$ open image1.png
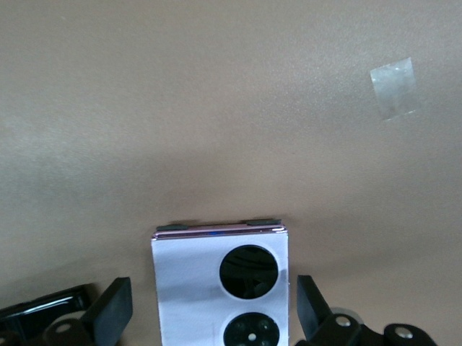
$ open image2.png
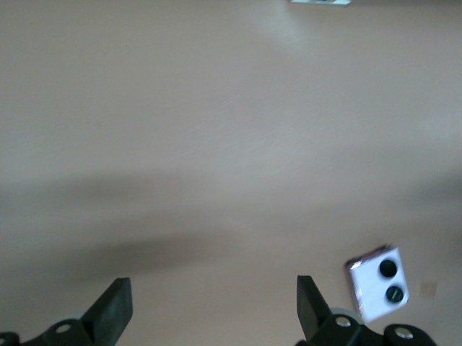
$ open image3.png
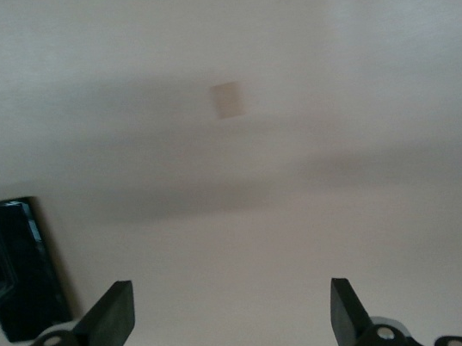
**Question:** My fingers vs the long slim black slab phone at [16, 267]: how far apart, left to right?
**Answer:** From here, 0.229 meters left.

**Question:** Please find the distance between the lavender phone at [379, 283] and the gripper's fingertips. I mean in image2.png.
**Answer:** About 0.326 meters straight-line.

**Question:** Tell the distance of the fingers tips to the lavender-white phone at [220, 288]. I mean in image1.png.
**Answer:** Roughly 0.011 meters.

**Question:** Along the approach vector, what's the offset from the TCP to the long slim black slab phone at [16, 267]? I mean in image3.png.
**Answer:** Around 0.163 meters to go.

